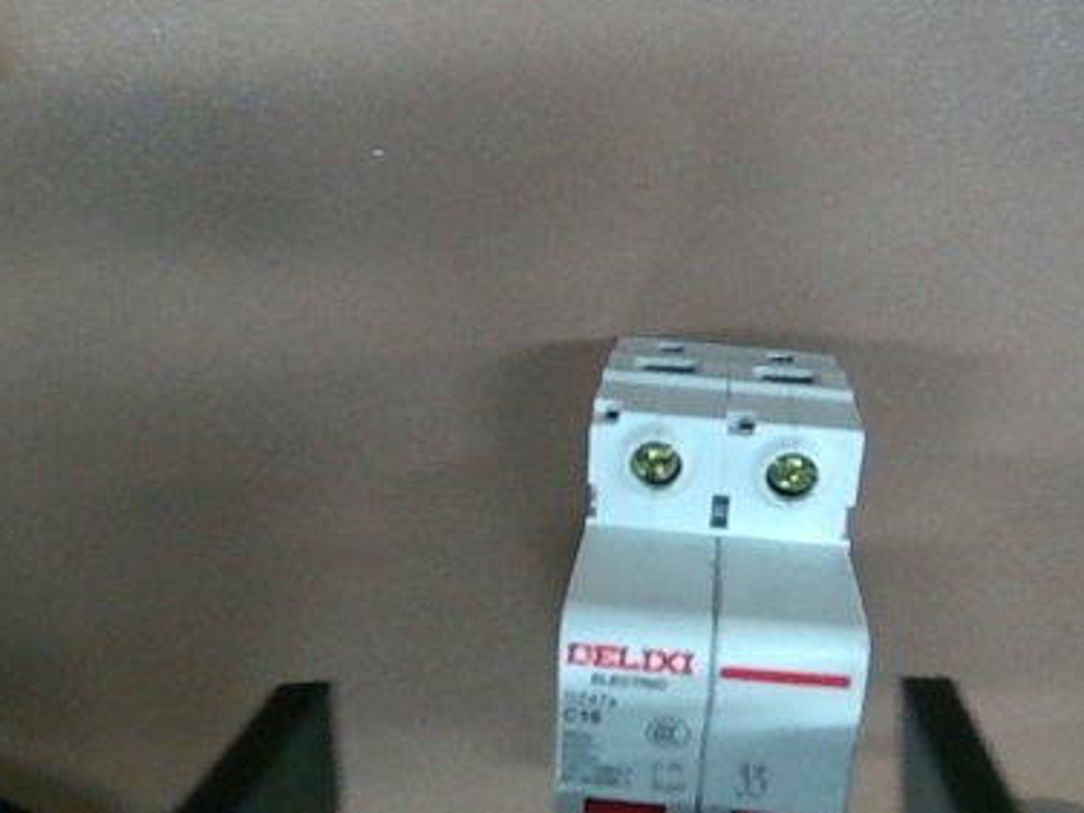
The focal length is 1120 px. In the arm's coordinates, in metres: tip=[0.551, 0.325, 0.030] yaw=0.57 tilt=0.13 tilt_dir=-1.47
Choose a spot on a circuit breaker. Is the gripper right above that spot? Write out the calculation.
Circuit breaker: at (713, 681)
Going straight down, the gripper lands at: (617, 713)
Gap right in the picture ~ 0.015 m
Gap up in the picture ~ 0.024 m
Picture right, in the arm's axes = (cos(yaw), sin(yaw)) = (cos(0.57), sin(0.57)) = (0.842, 0.540)
Picture up, in the arm's axes = (-sin(yaw), cos(yaw)) = (-0.540, 0.842)
Move = gap right * picture right + gap up * picture up = 0.015 * (0.842, 0.540) + 0.024 * (-0.540, 0.842) = (0.000, 0.028) m
Goal = tip + move = (0.551, 0.325) + (0.000, 0.028) = (0.551, 0.353) m
Length of the move = sqrt(0.000**2 + 0.028**2) = 0.028 m
Lined up (within 0.02 m)? 0.028 >= 0.02, so no
